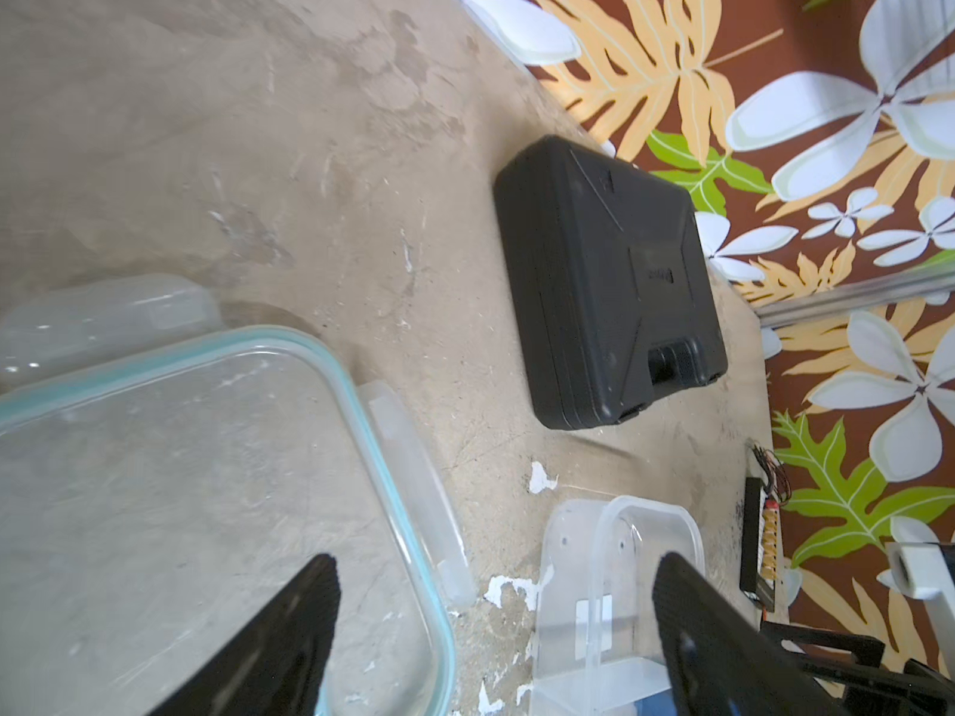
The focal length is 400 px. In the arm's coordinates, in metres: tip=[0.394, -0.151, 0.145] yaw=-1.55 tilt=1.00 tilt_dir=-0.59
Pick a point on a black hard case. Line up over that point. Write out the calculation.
Black hard case: pixel (621, 336)
Spot straight below the gripper: (316, 531)
Gap right in the picture: about 0.163 m
Gap up in the picture: about 0.110 m
Picture right, in the arm's axes = (cos(yaw), sin(yaw)) = (cos(-1.55), sin(-1.55)) = (0.021, -1.000)
Picture up, in the arm's axes = (-sin(yaw), cos(yaw)) = (1.000, 0.021)
Move = gap right * picture right + gap up * picture up = 0.163 * (0.021, -1.000) + 0.110 * (1.000, 0.021) = (0.113, -0.161) m
Target = tip + move = (0.394, -0.151) + (0.113, -0.161) = (0.507, -0.312) m
Length of the move = sqrt(0.113^2 + (-0.161)^2) = 0.197 m
Lined up to begin with (within 0.02 m)? 0.197 >= 0.02, so no
